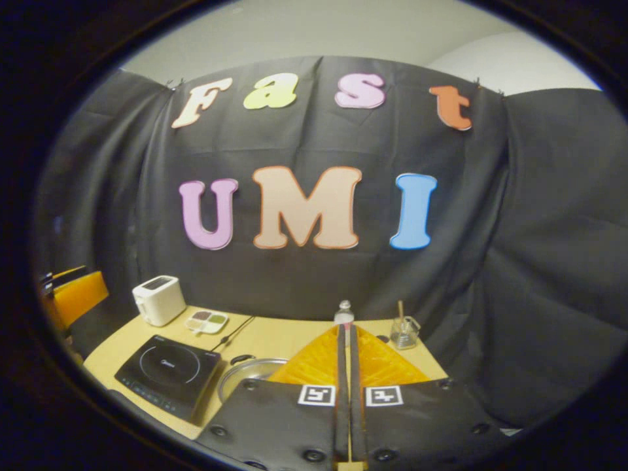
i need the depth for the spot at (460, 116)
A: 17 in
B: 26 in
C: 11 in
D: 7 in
B
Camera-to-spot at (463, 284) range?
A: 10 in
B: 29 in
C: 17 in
B
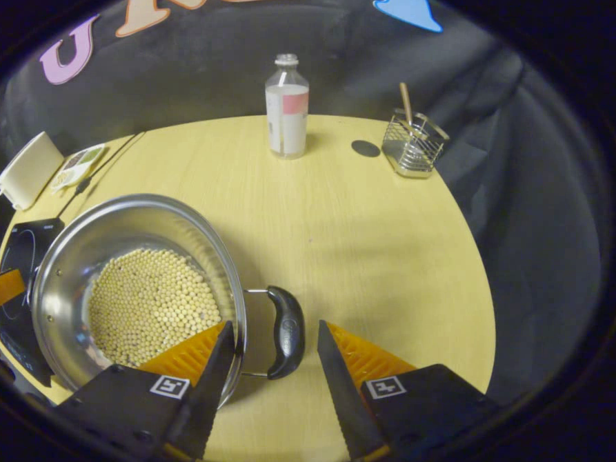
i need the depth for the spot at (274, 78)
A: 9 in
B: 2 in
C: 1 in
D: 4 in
A
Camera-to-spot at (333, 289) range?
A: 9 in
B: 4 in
A
